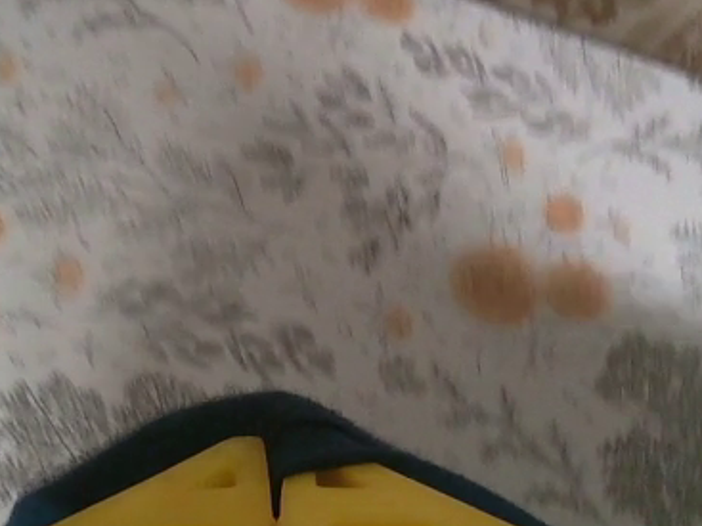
Report the depth value at the point at column 192, row 372. Measure in mm.

Depth: 314 mm.

Report the depth value at the point at column 278, row 27. Measure in mm.

Depth: 373 mm.

Report the depth value at the point at column 444, row 421. Measure in mm.

Depth: 335 mm.

